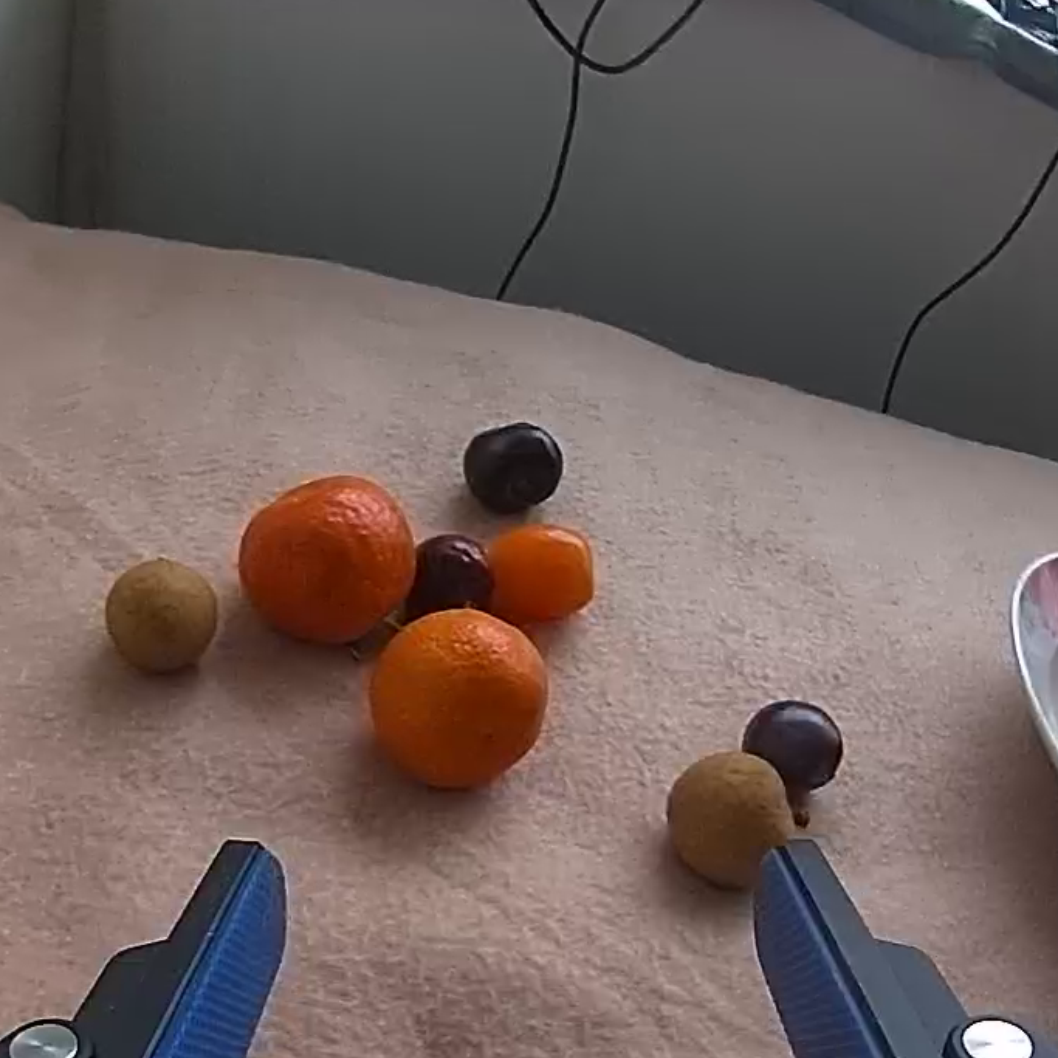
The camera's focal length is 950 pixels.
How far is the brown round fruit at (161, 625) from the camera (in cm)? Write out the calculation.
True size ~ 2.4 cm
Edge pixels: (161, 558), (161, 671)
Size in pixels = 671 - 558 = 113 px
Depth = focal length * true size / size in pixels = 950 * 2.4 / 113 = 20.2 cm
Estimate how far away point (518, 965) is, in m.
0.172
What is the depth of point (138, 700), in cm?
19.4
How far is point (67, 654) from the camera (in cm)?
19.7
